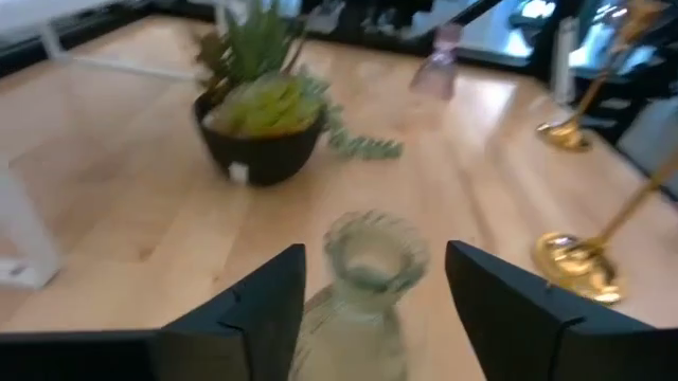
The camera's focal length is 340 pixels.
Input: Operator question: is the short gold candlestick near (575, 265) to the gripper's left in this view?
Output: No.
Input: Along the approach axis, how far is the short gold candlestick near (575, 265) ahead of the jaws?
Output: 12.1 centimeters.
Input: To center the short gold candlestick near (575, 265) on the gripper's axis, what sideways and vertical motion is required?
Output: Right 16.1 centimeters / down 7.9 centimeters.
